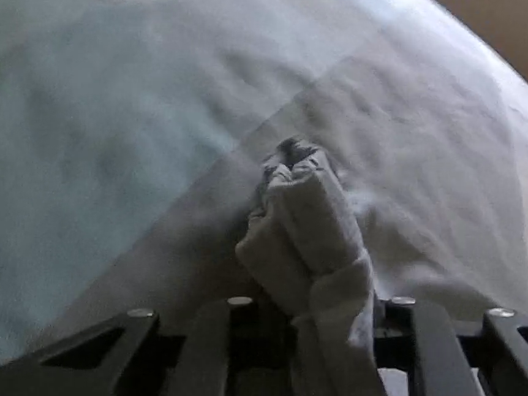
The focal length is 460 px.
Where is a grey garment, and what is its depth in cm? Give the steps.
Position in the image: (302, 247)
Opposite edges: (271, 298), (369, 257)
Size in the image = sqrt((369 - 271)^2 + (298 - 257)^2) = 106 px
True size: about 2.7 cm
Depth = focal length * true size / size in the image = 460 * 2.7 / 106 = 11.7 cm
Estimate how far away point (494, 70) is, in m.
0.975
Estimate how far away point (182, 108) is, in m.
0.215
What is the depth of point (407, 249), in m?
0.245
